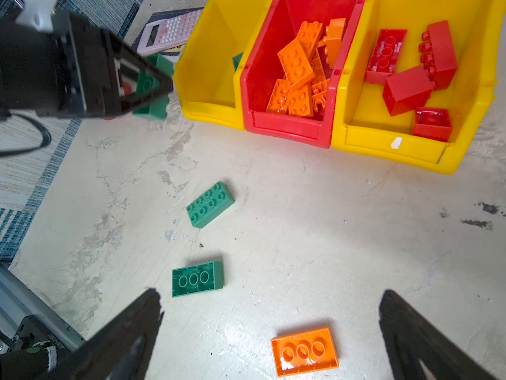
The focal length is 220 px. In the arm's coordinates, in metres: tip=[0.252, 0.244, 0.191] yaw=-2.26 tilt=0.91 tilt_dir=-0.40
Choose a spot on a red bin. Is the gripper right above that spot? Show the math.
Red bin: pixel (286, 127)
Going straight down, the gripper lands at: (324, 290)
Gap right in the image: about -0.023 m
Gap up in the image: about 0.176 m
Image right, in the arm's axes = (cos(yaw), sin(yaw)) = (cos(-2.26), sin(-2.26)) = (-0.636, -0.772)
Image up, in the arm's axes = (-sin(yaw), cos(yaw)) = (0.772, -0.636)
Move = gap right * image right + gap up * image up = -0.023 * (-0.636, -0.772) + 0.176 * (0.772, -0.636) = (0.150, -0.094) m
Goal = tip + move = (0.252, 0.244) + (0.150, -0.094) = (0.402, 0.150) m
Length of the move = sqrt(0.150^2 + (-0.094)^2) = 0.177 m
Lined up (within 0.02 m)? 0.177 >= 0.02, so no
